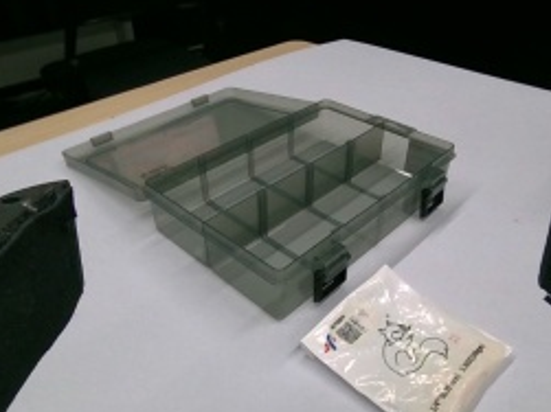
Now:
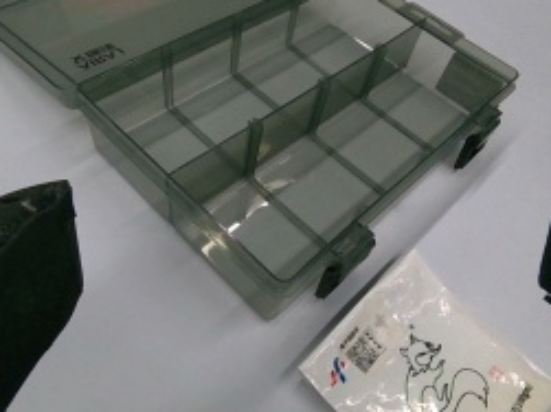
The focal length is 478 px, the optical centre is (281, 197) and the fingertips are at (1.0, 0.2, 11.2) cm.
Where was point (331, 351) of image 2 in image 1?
[324, 331]
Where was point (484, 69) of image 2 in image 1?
[429, 147]
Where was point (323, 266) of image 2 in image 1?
[312, 268]
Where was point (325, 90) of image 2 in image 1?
[311, 173]
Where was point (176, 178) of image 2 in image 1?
[210, 223]
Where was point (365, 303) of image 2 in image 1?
[349, 300]
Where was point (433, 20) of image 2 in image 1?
[391, 123]
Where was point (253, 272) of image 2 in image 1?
[257, 268]
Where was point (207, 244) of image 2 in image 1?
[229, 263]
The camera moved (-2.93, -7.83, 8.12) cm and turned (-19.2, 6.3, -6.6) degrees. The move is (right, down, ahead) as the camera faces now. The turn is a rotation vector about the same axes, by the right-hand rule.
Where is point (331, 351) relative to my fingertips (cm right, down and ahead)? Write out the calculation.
In image 1: (324, 331)
Lens distortion: small
With the camera's turn undone = (324, 331) rotated by (19.2, -6.3, 6.6) degrees = (264, 168)
Disparity in y = 168 − 351 = -183 px
Pixels from centre = 168 − 197 = -29 px
Depth = (focal length × move down − pixels from centre × move ahead) ÷ disparity = (478 × (-7.83) − (-29) × 8.12) ÷ (-183) = (-3742.74 − (-235.48)) ÷ (-183) = -3507.26 ÷ (-183) = 19.2 cm
Right of the camera = (x − centre x) × depth ÷ focal length = (331 − 281) × 19.2 ÷ 478 = 2.0 cm
Down from the camera = (y − centre y) × depth ÷ focal length = (351 − 197) × 19.2 ÷ 478 = 6.2 cm
Offset = (right, down, depth) − fingertips = (2.0, 6.2, 19.2) − (1.0, 0.2, 11.2) = (1.0, 6.0, 8.0) cm
Between the fingers? no
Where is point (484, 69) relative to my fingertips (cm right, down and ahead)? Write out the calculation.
In image 1: (429, 147)
Lens distortion: small
With the camera's turn undone = (429, 147) rotated by (19.2, -6.3, 6.6) degrees = (398, -7)
Disparity in x = 398 − 484 = -86 px
Pixels from centre = 398 − 281 = 117 px
Depth = (focal length × move right − pixels from centre × move ahead) ÷ disparity = (478 × (-2.93) − 117 × 8.12) ÷ (-86) = (-1400.54 − 950.04) ÷ (-86) = -2350.58 ÷ (-86) = 27.3 cm
Right of the camera = (x − centre x) × depth ÷ focal length = (484 − 281) × 27.3 ÷ 478 = 11.6 cm
Down from the camera = (y − centre y) × depth ÷ focal length = (69 − 197) × 27.3 ÷ 478 = -7.3 cm
Offset = (right, down, depth) − fingertips = (11.6, -7.3, 27.3) − (1.0, 0.2, 11.2) = (10.6, -7.5, 16.1) cm
Between the fingers? no
